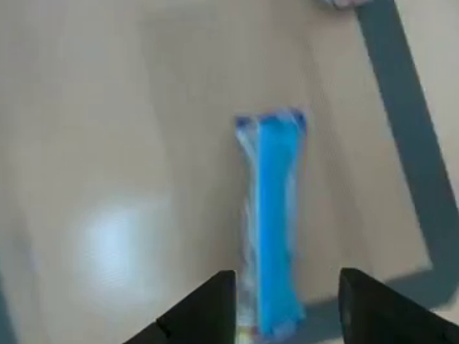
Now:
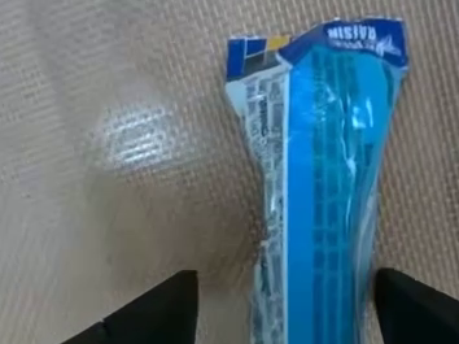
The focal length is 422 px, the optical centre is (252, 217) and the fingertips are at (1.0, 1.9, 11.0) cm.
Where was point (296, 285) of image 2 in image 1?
[263, 211]
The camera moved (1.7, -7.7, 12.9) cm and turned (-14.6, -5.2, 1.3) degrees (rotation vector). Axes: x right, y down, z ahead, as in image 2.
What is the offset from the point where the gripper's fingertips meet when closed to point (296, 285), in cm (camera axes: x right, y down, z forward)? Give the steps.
Match in image 1: (263, 211)
Lens distortion: small
With the camera's turn undone = (263, 211) rotated by (14.6, 5.2, -1.3) degrees = (301, 99)
Disparity in y = 99 - 285 = -186 px
Pixels from centre = 99 - 217 = -118 px
Depth = (focal length * move down - pixels from centre * move ahead) / disparity = (422 * (-7.7) - (-118) * 12.9) / (-186) = (-3249.4 - (-1522.2)) / (-186) = -1727.2 / (-186) = 9.3 cm
Right of the camera = (x - centre x) * depth / focal length = (296 - 252) * 9.3 / 422 = 1.0 cm
Down from the camera = (y - centre y) * depth / focal length = (285 - 217) * 9.3 / 422 = 1.5 cm
From the fingertips = (right, down, depth) - fingertips = (1.0, 1.5, 9.3) - (1.0, 1.9, 11.0) = (0.0, -0.4, -1.7) cm
Would the fingertips close on that exact spot? yes
